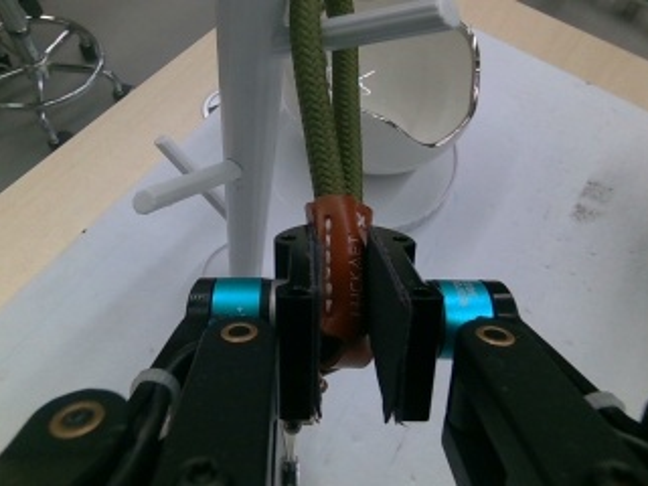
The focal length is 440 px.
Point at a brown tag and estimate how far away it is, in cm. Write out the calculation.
Location: (337, 215)
Endpoints: (339, 195), (339, 361)
Size in pixels = 361 − 195 = 166 px
True size ≈ 4.0 cm
Distance = focal length × true size ÷ size in pixels = 440 × 4.0 ÷ 166 = 10.6 cm
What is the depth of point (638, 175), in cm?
37.0
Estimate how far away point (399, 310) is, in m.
0.078
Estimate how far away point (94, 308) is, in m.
0.269
